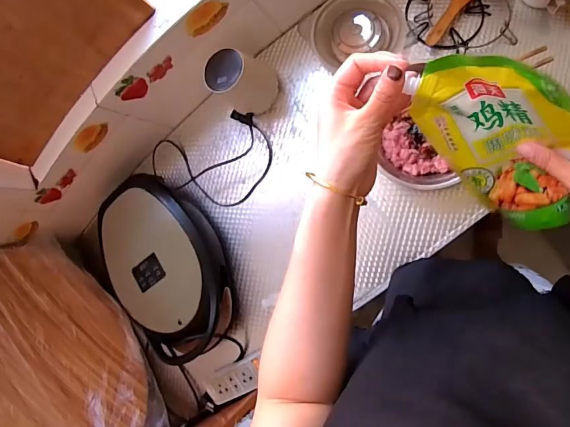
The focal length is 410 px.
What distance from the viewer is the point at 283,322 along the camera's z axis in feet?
1.223

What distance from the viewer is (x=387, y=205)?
694mm

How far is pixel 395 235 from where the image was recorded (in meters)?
0.695

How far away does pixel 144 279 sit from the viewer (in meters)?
0.747

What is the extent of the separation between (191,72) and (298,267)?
483 mm

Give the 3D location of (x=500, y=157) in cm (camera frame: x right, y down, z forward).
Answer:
(19.5, -5.1, 33.6)

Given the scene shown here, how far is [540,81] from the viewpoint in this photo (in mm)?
232

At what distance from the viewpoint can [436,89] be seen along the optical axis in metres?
0.309

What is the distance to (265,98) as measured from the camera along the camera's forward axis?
735 millimetres

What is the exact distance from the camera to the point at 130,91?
0.638 meters

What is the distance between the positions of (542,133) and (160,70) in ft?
1.920

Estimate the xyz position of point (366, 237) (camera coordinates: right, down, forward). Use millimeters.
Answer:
(141, 42, 703)

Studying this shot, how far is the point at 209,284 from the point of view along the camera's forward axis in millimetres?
718

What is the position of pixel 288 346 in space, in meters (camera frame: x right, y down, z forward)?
(-0.002, 0.121, 0.365)

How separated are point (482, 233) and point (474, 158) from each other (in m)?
1.059
